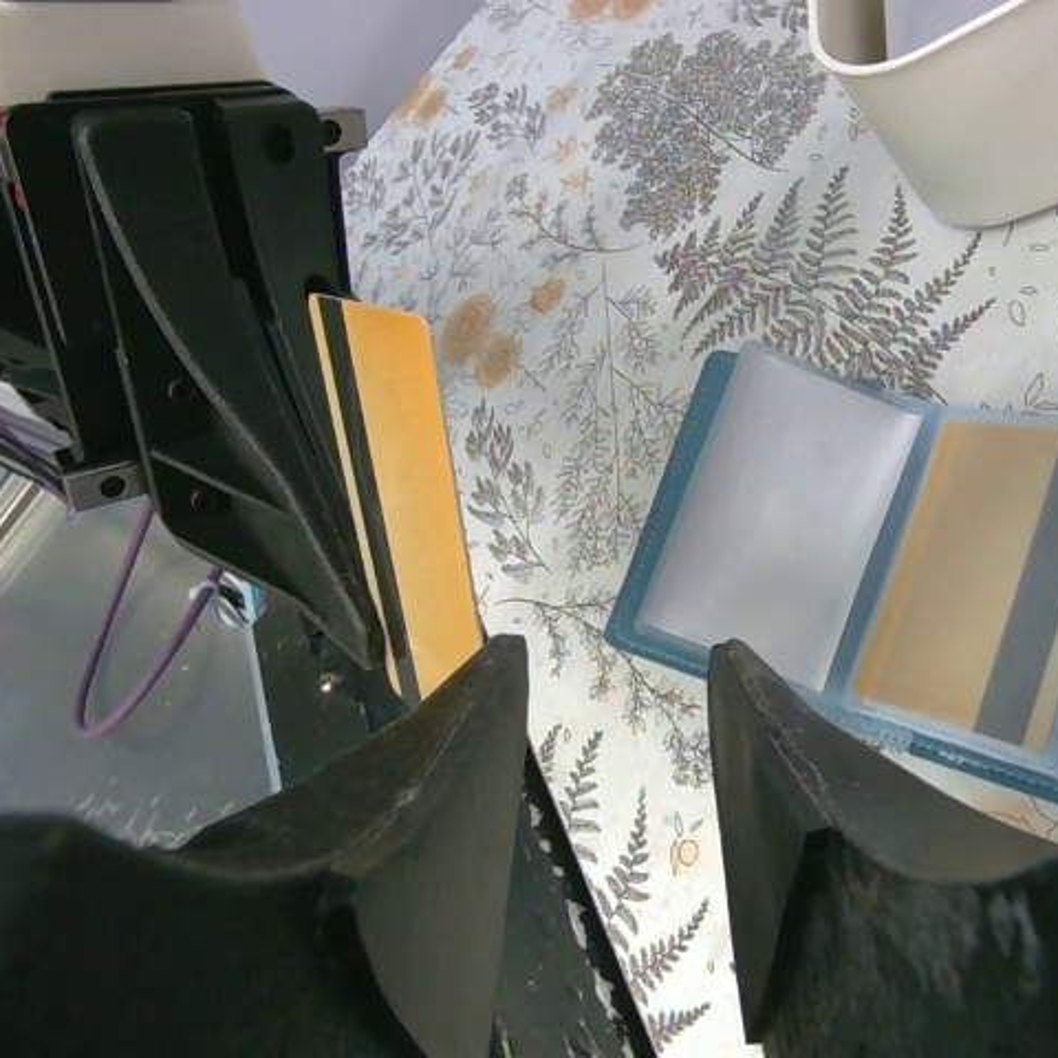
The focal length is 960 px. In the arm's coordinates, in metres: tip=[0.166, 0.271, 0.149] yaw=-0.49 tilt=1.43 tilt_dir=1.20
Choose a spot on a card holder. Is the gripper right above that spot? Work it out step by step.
Card holder: at (816, 541)
Going straight down, the gripper lands at: (958, 820)
Offset right in the picture ≈ -0.020 m
Offset up in the picture ≈ 0.081 m
Picture right, in the arm's axes = (cos(yaw), sin(yaw)) = (cos(-0.49), sin(-0.49)) = (0.882, -0.471)
Picture up, in the arm's axes = (-sin(yaw), cos(yaw)) = (0.471, 0.882)
Move = offset right * picture right + offset up * picture up = -0.020 * (0.882, -0.471) + 0.081 * (0.471, 0.882) = (0.021, 0.081) m
Target = tip + move = (0.166, 0.271) + (0.021, 0.081) = (0.187, 0.352) m
Distance to move = sqrt(0.021^2 + 0.081^2) = 0.084 m
Lined up (within 0.02 m)? 0.084 >= 0.02, so no
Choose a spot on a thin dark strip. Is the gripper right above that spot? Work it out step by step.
Thin dark strip: at (1006, 715)
Going straight down, the gripper lands at: (958, 820)
Offset right in the picture ≈ 0.021 m
Offset up in the picture ≈ 0.020 m
Picture right, in the arm's axes = (cos(yaw), sin(yaw)) = (cos(-0.49), sin(-0.49)) = (0.882, -0.471)
Picture up, in the arm's axes = (-sin(yaw), cos(yaw)) = (0.471, 0.882)
Move = offset right * picture right + offset up * picture up = 0.021 * (0.882, -0.471) + 0.020 * (0.471, 0.882) = (0.028, 0.008) m
Target = tip + move = (0.166, 0.271) + (0.028, 0.008) = (0.194, 0.279) m
Distance to move = sqrt(0.028^2 + 0.008^2) = 0.029 m
Lined up (within 0.02 m)? 0.029 >= 0.02, so no
